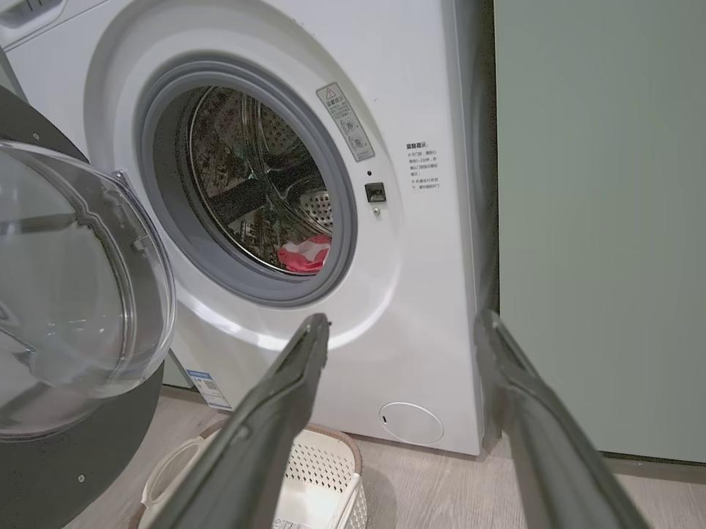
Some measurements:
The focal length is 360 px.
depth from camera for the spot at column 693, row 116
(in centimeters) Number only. 25.5
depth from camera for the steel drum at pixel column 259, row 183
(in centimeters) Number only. 81.3
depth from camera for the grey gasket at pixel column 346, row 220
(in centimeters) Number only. 45.0
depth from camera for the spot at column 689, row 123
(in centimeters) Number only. 25.8
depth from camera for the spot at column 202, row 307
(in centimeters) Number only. 64.9
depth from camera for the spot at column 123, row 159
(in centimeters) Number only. 54.5
